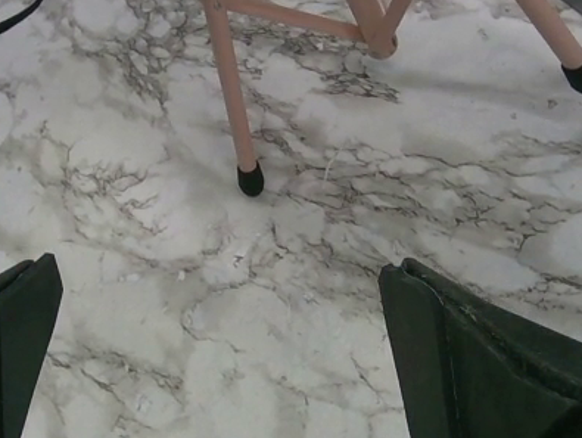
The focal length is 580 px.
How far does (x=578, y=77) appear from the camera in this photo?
14.09 inches

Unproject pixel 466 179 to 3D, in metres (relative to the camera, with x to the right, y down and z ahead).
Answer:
(0.119, -0.027, 0.403)

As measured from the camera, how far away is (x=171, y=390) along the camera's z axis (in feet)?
1.315

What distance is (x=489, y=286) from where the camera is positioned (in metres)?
0.371

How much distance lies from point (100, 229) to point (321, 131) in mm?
200

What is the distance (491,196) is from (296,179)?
0.138 metres

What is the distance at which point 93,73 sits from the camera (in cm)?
55.7

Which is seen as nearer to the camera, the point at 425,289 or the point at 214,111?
the point at 425,289

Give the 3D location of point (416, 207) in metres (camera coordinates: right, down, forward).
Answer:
(0.085, -0.008, 0.405)

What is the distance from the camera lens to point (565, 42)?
1.096ft

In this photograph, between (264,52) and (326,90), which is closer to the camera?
(326,90)

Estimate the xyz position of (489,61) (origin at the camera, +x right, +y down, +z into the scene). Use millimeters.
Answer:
(147, -117, 435)

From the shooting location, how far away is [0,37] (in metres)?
0.629

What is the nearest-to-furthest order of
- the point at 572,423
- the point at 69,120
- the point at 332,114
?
the point at 572,423, the point at 332,114, the point at 69,120

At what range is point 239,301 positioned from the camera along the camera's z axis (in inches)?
16.28

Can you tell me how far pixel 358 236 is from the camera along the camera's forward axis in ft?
1.339

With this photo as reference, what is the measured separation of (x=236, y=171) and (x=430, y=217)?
15.5 centimetres

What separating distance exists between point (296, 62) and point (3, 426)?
418 millimetres

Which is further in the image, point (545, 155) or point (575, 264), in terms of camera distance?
point (545, 155)

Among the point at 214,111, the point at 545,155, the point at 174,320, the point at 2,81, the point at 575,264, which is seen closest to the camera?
the point at 575,264

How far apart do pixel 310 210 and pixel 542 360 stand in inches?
13.61

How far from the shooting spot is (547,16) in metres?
0.323
